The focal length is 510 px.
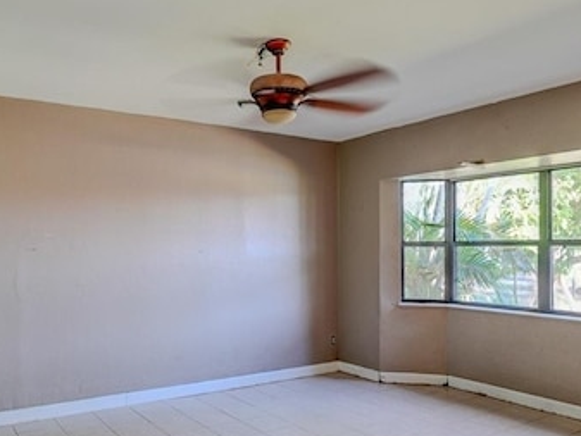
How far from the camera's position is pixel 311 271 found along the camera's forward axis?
5819mm

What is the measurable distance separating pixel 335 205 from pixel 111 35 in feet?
11.9

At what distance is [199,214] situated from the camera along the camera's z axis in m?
5.01

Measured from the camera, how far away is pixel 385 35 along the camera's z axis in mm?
3120

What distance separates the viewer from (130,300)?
4.54 metres

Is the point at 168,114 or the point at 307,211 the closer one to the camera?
the point at 168,114

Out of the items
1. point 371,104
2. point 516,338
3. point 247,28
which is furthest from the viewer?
point 516,338

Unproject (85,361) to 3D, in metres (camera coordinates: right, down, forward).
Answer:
(-1.79, 1.25, 4.26)

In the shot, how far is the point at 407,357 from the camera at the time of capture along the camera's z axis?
5.45 meters

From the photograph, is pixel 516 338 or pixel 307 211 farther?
pixel 307 211

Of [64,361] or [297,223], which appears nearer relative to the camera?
[64,361]

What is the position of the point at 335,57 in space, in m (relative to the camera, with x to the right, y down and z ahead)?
(0.28, -1.04, 3.44)

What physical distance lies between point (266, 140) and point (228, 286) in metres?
1.62

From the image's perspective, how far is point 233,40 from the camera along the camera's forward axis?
10.1 feet

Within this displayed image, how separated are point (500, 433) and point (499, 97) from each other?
2.70m

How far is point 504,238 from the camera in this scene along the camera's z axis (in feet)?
16.9

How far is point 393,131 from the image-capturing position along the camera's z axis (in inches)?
216

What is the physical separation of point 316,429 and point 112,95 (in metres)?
3.14

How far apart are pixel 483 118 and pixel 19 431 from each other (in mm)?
4676

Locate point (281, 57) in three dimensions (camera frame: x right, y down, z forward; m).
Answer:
(-0.07, -1.01, 3.29)

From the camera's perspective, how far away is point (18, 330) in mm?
3942

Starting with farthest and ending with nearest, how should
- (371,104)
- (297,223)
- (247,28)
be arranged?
(297,223)
(371,104)
(247,28)

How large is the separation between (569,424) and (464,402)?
2.74 ft
